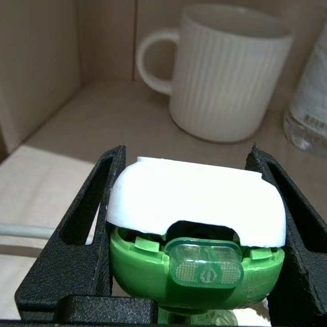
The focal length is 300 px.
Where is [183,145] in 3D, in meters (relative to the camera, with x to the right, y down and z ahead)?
(0.017, -0.016, 0.260)

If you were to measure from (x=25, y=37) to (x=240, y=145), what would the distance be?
0.645ft

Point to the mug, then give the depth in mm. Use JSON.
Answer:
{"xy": [225, 73], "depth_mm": 229}

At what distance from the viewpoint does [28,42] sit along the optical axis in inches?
8.72

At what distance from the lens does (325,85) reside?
0.239 metres

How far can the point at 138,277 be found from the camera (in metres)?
0.070

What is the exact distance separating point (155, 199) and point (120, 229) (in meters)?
0.012

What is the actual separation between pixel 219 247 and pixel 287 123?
0.809 ft

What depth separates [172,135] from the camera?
0.270 m

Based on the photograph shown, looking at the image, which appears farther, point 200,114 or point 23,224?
point 200,114

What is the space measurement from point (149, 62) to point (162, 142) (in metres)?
0.084

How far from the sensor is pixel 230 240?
7.1cm

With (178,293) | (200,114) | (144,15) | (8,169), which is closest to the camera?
(178,293)

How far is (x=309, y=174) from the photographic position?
0.819ft

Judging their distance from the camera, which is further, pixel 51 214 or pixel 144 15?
pixel 144 15

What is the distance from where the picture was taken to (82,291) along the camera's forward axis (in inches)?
2.39

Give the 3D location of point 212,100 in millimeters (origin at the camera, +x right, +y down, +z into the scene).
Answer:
(40, -52, 245)

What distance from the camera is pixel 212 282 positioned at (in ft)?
0.211
